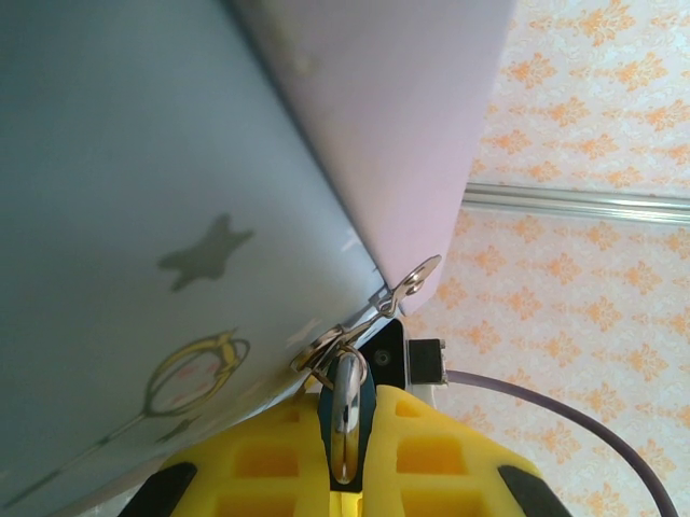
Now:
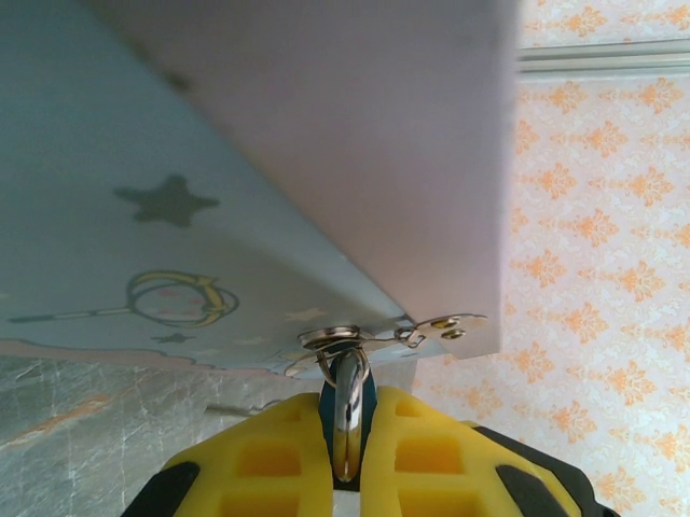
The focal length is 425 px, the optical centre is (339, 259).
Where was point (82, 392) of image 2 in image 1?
out of view
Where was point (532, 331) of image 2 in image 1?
hidden
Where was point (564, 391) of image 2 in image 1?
hidden
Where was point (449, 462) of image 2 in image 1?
on the gripper
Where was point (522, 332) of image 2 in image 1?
hidden
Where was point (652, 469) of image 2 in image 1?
out of view
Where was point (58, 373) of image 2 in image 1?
out of view
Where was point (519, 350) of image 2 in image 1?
hidden
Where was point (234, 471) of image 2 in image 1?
on the gripper
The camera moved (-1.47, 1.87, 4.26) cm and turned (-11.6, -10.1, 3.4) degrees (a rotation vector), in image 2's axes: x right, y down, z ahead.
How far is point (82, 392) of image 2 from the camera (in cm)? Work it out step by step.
Match in image 1: out of view, so can't triangulate
Estimated depth ≈ 13.2 cm
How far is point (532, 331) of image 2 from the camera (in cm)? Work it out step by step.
Match in image 1: hidden, so can't triangulate
Estimated depth ≈ 63.4 cm
